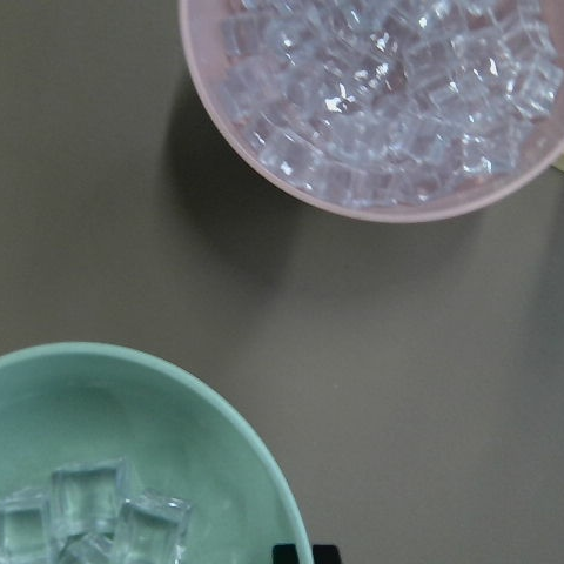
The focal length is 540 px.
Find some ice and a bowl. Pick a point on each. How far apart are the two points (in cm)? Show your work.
Ice: pixel (154, 522), depth ≈ 19.0 cm
Bowl: pixel (47, 405), depth ≈ 18.3 cm
Difference across the image ≈ 5.5 cm
Depth difference = 19.0 − 18.3 = 0.7 cm
Straight-line distance = √(difference across the image² + depth difference²) = √(5.5² + 0.7²) = 5.5 cm
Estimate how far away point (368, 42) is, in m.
0.288
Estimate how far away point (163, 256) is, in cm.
33.8
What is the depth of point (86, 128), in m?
0.335
